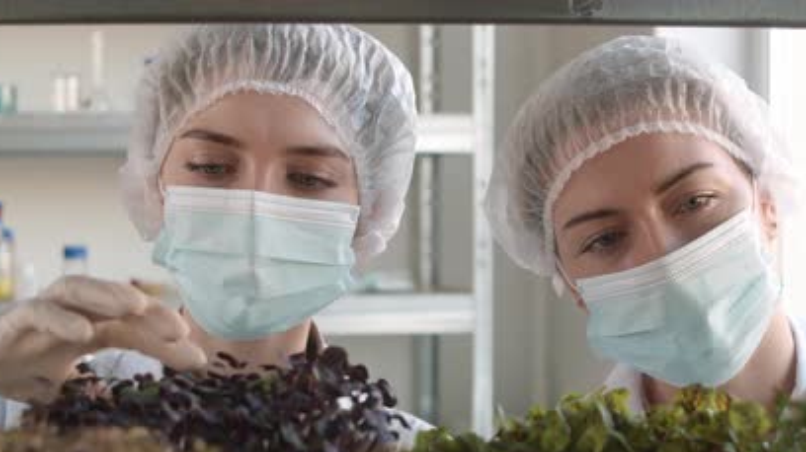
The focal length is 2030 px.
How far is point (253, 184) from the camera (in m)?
1.731
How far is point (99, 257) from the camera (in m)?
3.205
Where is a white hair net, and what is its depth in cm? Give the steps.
Position in the image: (613, 119)
Opposite edges: (490, 182), (751, 91)
Apparent size = sqrt((751 - 490)^2 + (182 - 91)^2) = 276 px
Physical size: about 24.5 cm
Distance = focal length * physical size / apparent size = 2030 * 24.5 / 276 = 180.2 cm
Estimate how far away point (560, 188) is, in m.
1.811
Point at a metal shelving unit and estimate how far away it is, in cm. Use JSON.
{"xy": [89, 133], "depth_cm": 284.3}
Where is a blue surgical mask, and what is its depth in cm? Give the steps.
Position in the image: (688, 306)
Opposite edges: (593, 346), (775, 273)
Apparent size = sqrt((775 - 593)^2 + (346 - 273)^2) = 196 px
Physical size: about 16.4 cm
Distance = focal length * physical size / apparent size = 2030 * 16.4 / 196 = 169.9 cm
